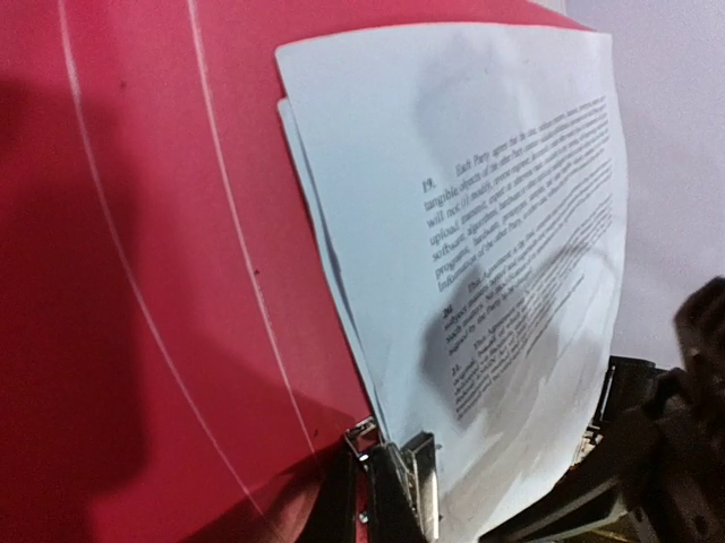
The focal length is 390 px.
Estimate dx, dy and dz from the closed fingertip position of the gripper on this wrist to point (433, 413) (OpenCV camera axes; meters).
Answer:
(0.023, -0.006, 0.021)

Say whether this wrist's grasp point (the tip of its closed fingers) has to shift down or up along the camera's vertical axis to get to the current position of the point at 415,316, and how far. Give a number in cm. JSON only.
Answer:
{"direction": "up", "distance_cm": 3.9}

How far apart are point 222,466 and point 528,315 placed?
13.0cm

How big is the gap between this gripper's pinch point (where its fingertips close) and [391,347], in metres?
0.033

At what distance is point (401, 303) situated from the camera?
9.7cm

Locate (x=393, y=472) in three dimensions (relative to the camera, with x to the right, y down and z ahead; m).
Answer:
(0.008, 0.047, 0.079)

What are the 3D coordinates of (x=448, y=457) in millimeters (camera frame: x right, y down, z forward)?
(32, 69, 125)

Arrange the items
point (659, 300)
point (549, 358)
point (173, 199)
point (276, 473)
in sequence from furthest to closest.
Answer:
point (659, 300)
point (549, 358)
point (276, 473)
point (173, 199)

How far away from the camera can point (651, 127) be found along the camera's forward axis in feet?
1.275

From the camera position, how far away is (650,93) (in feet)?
1.222

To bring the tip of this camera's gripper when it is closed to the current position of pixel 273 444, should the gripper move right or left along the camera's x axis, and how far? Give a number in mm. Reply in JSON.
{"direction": "left", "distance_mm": 19}

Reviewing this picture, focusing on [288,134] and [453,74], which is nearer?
[288,134]

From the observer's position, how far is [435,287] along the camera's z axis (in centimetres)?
10.4

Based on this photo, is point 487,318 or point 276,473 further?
point 487,318

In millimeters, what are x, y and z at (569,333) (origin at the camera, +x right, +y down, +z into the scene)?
(119, 38, 195)

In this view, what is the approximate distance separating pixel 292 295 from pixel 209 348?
2.0cm

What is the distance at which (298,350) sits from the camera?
7.8cm

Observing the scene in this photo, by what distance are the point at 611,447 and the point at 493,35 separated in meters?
0.153

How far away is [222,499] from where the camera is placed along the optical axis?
6.9cm

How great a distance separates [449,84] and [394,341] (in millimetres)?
72

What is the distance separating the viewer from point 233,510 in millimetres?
72

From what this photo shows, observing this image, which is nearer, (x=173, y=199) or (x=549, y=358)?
(x=173, y=199)

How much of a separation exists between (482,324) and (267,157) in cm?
9.1

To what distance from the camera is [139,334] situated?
5.5 cm

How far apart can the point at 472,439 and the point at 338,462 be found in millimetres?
76

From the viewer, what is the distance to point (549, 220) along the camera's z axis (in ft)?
0.494

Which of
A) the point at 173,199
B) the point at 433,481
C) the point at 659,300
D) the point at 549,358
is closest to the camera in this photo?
the point at 173,199
